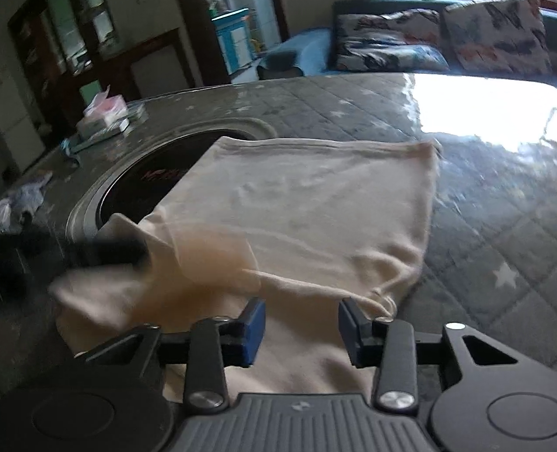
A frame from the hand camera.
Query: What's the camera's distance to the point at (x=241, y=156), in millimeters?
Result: 392 mm
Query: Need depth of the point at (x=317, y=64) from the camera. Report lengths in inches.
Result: 59.4 in
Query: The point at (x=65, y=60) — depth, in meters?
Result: 3.439 m
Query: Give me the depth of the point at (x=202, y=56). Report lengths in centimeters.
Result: 249.3 cm
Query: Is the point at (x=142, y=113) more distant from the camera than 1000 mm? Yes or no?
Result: no
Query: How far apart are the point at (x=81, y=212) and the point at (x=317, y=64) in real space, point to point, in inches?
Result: 56.9 in
